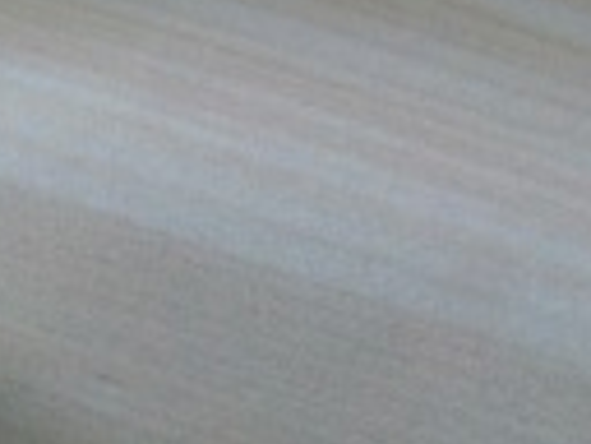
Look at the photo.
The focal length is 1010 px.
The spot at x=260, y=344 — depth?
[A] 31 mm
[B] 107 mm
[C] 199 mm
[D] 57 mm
[B] 107 mm
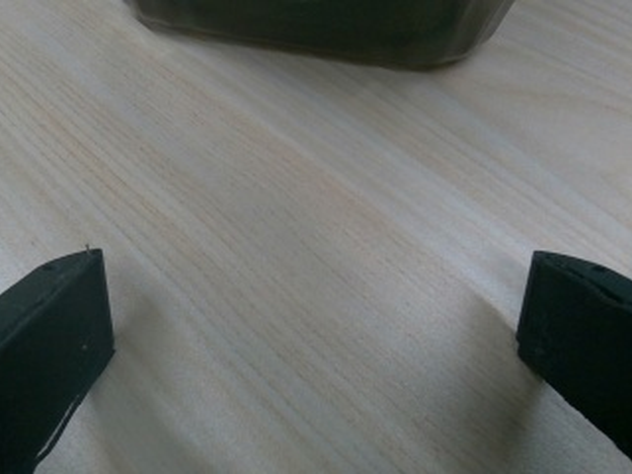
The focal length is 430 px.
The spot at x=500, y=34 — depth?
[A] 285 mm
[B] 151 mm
[B] 151 mm
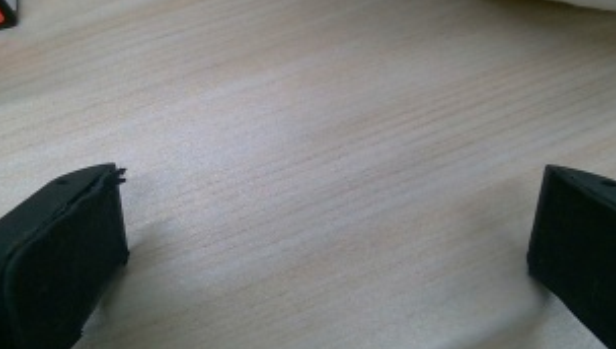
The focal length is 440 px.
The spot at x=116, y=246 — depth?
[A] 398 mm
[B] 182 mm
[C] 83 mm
[C] 83 mm
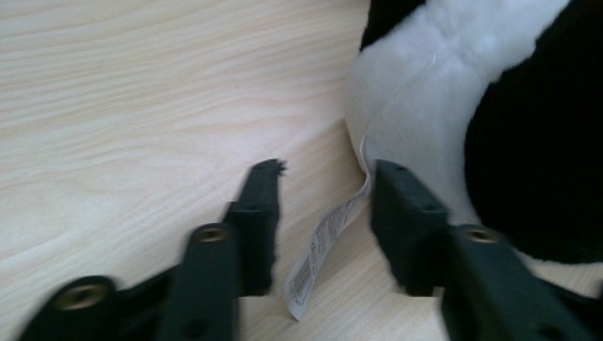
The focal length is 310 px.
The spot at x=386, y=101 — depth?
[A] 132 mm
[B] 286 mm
[A] 132 mm
